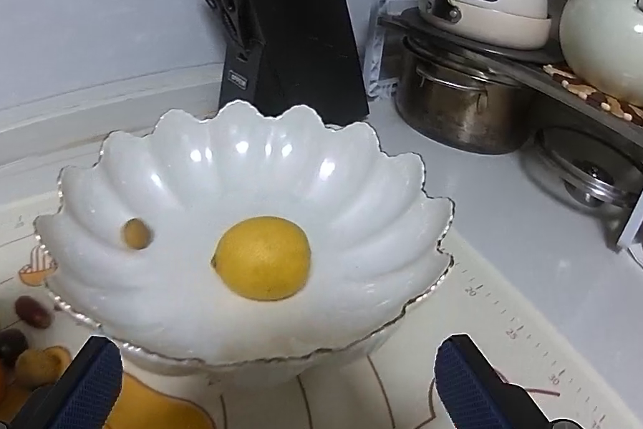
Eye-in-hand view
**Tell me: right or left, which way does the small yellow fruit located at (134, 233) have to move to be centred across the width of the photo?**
right

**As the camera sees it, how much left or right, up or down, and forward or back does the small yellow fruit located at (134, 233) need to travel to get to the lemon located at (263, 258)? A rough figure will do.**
right: 106 millimeters, down: 13 millimeters, back: 61 millimeters

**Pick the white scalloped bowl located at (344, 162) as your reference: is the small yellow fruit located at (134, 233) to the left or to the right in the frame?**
left

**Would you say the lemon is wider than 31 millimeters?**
yes

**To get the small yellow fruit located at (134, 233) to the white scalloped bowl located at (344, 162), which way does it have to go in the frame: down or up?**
up

